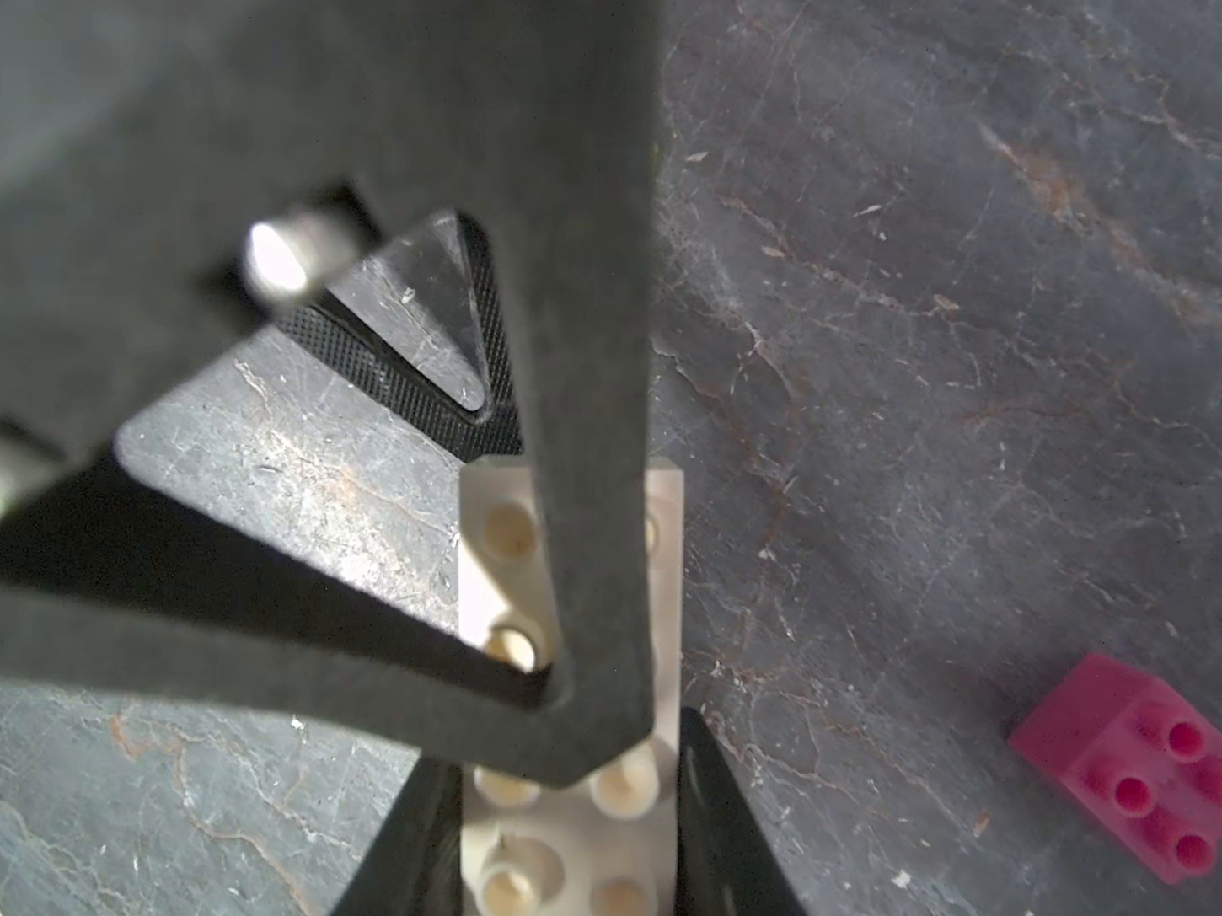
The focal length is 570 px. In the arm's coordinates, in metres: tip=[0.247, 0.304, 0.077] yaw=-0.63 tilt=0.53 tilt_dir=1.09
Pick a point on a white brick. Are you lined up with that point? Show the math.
White brick: pixel (572, 871)
Spot straight below the gripper: (557, 770)
Offset right in the picture ~ 0.003 m
Offset up in the picture ~ -0.006 m
Picture right, in the arm's axes = (cos(yaw), sin(yaw)) = (cos(-0.63), sin(-0.63)) = (0.808, -0.589)
Picture up, in the arm's axes = (-sin(yaw), cos(yaw)) = (0.589, 0.808)
Move = offset right * picture right + offset up * picture up = 0.003 * (0.808, -0.589) + (-0.006) * (0.589, 0.808) = (-0.001, -0.007) m
Goal = tip + move = (0.247, 0.304) + (-0.001, -0.007) = (0.246, 0.297) m
Distance to move = sqrt((-0.001)**2 + (-0.007)**2) = 0.007 m
Lined up (within 0.02 m)? 0.007 < 0.02, so yes
